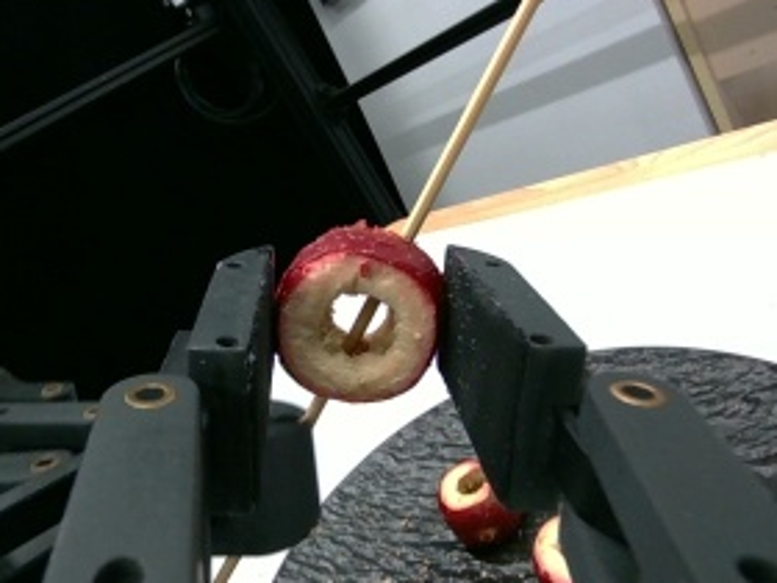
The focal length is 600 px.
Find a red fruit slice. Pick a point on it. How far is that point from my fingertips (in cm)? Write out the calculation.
Where the fingertips would meet: pixel (359, 314), depth: about 11.2 cm
Red fruit slice: pixel (359, 262), depth: about 10.2 cm
Forward = object depth - fingertip depth = 10.2 - 11.2 = -1.0 cm
Right of the fingertips: about -0.1 cm
Down from the fingertips: about -1.0 cm
Distance = sqrt(forward^2 + right^2 + down^2) = sqrt((-1.0)^2 + (-0.1)^2 + (-1.0)^2) = 1.4 cm
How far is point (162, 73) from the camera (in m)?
1.46
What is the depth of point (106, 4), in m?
1.39
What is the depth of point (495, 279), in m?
0.09
